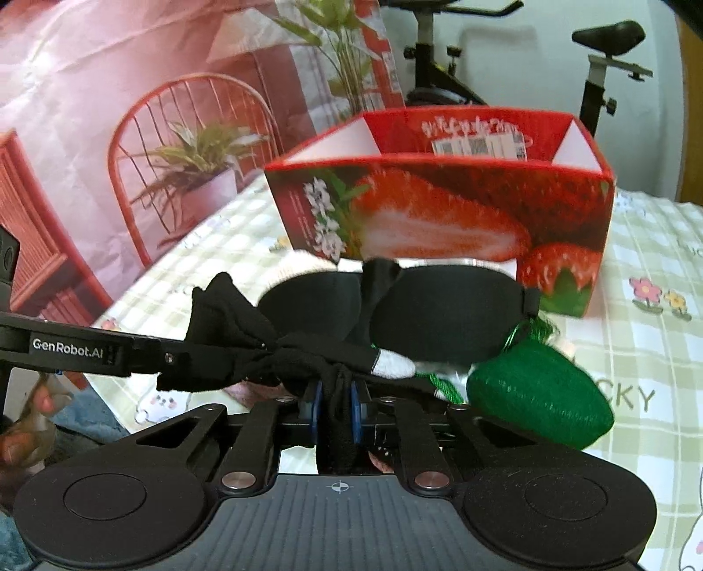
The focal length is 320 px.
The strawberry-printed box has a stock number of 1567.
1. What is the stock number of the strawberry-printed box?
1567
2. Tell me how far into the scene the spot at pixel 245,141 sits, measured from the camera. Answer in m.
0.676 m
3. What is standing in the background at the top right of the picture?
An exercise bike
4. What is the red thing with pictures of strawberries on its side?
It is an open cardboard box.
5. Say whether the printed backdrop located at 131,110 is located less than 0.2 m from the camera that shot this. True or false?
false
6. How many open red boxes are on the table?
There is one open red box.
